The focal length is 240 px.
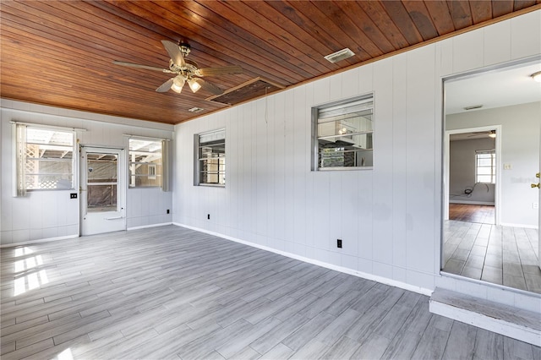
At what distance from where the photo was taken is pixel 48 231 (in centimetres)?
499

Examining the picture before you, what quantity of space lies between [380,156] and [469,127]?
415cm

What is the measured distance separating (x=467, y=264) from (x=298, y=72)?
3.28m

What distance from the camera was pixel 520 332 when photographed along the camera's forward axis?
1962 mm

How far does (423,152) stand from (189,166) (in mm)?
5280

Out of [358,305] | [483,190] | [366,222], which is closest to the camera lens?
[358,305]

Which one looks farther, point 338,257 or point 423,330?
point 338,257

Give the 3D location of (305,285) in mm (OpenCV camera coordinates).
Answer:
(433, 1300, 2969)

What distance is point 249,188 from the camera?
473cm

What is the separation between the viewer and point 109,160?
5875 mm

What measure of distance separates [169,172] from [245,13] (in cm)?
544

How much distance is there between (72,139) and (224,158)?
3.35m

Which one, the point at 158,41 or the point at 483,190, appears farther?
the point at 483,190

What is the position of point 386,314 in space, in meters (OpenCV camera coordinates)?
(1.12, 1.30, 2.32)

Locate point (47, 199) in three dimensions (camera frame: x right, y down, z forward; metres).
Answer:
(-4.64, 0.41, 5.00)

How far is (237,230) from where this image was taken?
498 cm

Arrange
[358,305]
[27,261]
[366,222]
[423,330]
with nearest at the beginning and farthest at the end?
[423,330] → [358,305] → [366,222] → [27,261]

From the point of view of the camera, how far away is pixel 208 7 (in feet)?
6.96

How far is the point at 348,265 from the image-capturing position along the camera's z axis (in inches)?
131

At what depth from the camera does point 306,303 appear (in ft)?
8.31

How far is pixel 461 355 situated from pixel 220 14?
3436mm

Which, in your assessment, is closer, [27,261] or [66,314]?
[66,314]

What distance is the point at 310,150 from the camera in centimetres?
378
